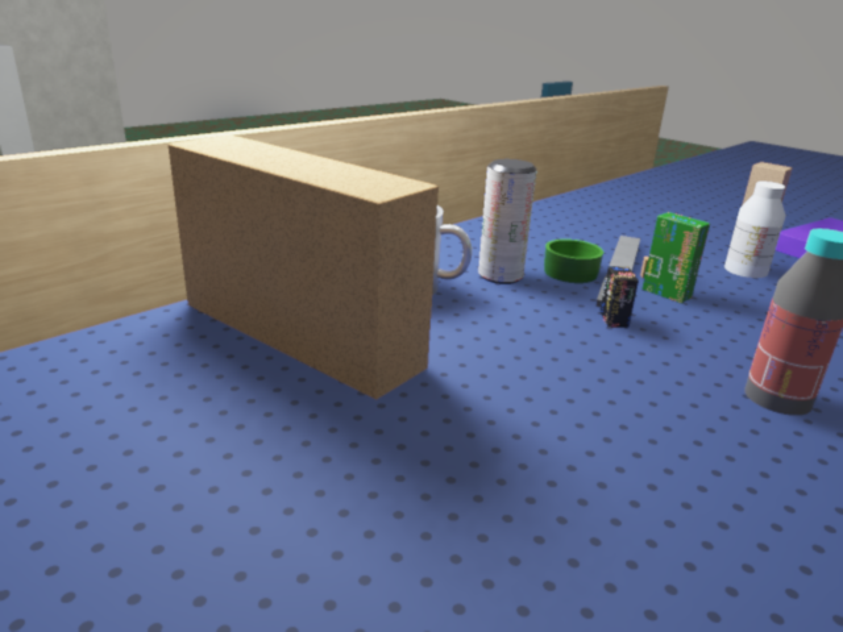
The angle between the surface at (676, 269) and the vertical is 0°.
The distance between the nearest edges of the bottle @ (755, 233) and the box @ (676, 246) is 12.0 cm.
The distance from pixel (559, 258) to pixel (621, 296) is 12.5 cm.
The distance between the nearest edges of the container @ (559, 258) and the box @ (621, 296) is 7.5 cm.
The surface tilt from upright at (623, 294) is 0°.
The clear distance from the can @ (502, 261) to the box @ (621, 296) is 10.3 cm.
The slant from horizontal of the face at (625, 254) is 0°.
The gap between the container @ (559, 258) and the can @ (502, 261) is 2.9 cm.
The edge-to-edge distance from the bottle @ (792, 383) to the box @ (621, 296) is 12.6 cm.
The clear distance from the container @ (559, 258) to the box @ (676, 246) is 5.1 cm.
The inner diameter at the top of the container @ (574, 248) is 6.0 cm.
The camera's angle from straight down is 64°.
